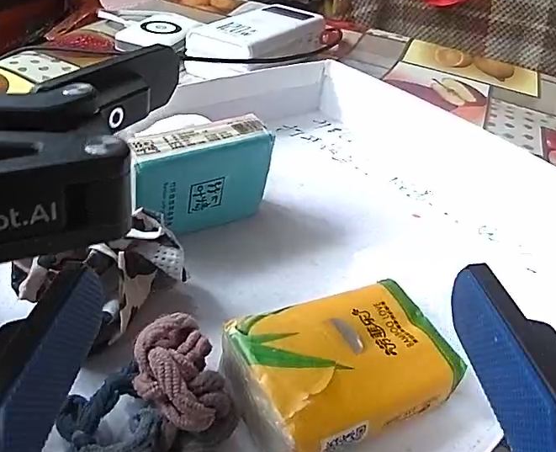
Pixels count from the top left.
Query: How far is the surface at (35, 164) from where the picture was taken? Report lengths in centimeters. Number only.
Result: 8.3
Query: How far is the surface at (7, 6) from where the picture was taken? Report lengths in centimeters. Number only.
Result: 93.2
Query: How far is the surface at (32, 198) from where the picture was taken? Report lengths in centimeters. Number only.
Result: 8.3
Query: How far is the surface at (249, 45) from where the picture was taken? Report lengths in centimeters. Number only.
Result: 39.3
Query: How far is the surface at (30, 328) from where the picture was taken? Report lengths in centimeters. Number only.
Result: 9.0
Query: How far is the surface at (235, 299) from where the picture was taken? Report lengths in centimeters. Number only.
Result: 22.0
